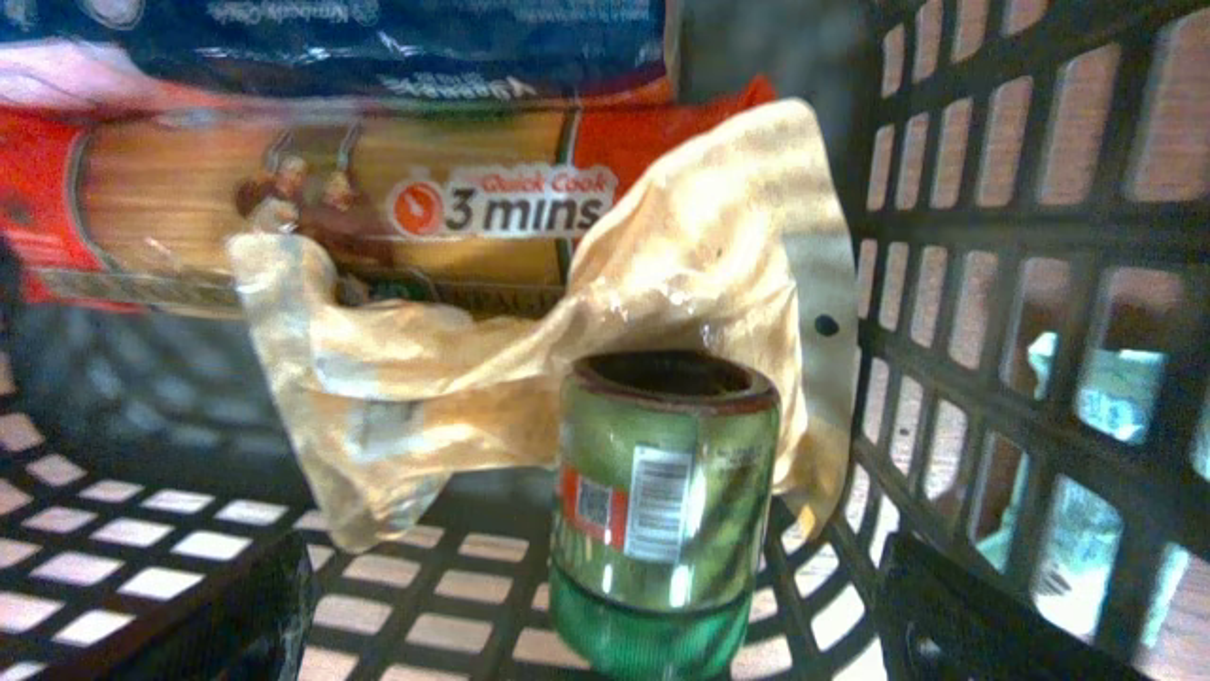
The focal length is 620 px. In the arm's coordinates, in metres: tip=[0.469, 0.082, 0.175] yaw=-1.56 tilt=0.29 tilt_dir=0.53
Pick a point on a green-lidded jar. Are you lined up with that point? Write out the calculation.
Green-lidded jar: pixel (670, 413)
Spot straight below the gripper: (639, 426)
Gap right in the image ≈ 0.007 m
Gap up in the image ≈ 0.003 m
Image right, in the arm's axes = (cos(yaw), sin(yaw)) = (cos(-1.56), sin(-1.56)) = (0.011, -1.000)
Image up, in the arm's axes = (-sin(yaw), cos(yaw)) = (1.000, 0.011)
Move = gap right × image right + gap up × image up = 0.007 × (0.011, -1.000) + 0.003 × (1.000, 0.011) = (0.003, -0.007) m
New position = tip + move = (0.469, 0.082) + (0.003, -0.007) = (0.472, 0.075) m
Length of the move = √(0.003² + (-0.007)²) = 0.008 m
Lined up (within 0.02 m)? 0.008 < 0.02, so yes
